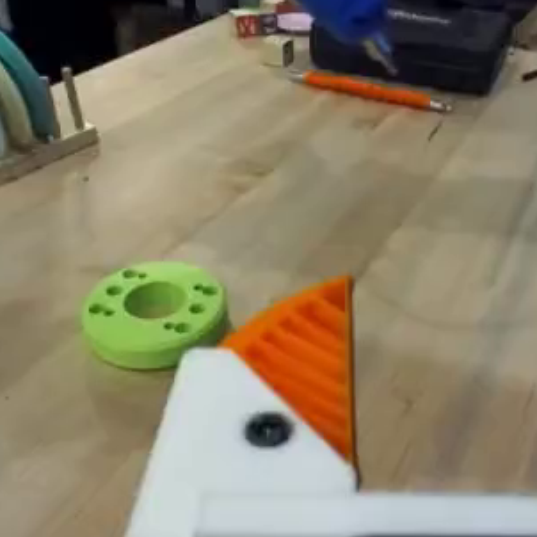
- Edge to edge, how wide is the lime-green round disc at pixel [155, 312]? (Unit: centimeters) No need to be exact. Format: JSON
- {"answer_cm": 9}
